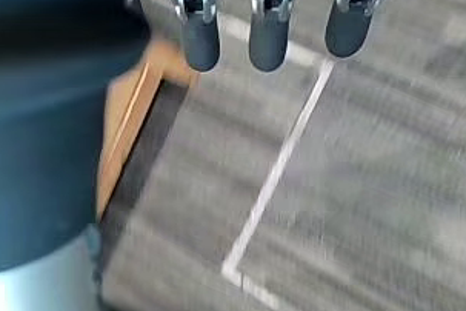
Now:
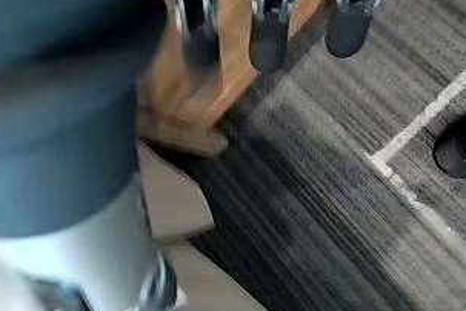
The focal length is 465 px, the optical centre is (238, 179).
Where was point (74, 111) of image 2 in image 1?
on the gripper
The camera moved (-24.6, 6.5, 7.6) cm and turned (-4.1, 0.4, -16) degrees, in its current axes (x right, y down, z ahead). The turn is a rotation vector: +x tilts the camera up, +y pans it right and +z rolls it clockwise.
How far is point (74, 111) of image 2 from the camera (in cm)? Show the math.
Match in image 1: it moves with the camera, so can't triangulate
Estimated depth: about 6.2 cm
